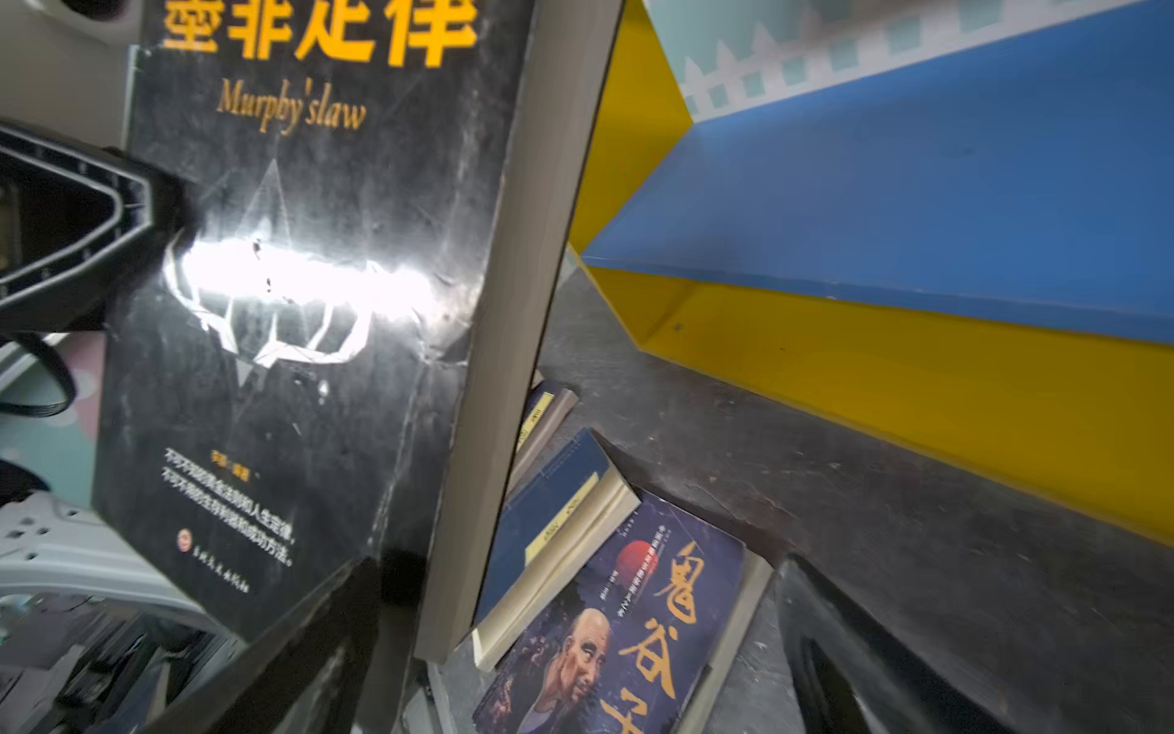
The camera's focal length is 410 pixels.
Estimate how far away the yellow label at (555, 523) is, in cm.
34.7
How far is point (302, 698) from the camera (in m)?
0.08
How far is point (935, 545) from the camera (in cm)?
23.7
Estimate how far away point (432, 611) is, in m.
0.10
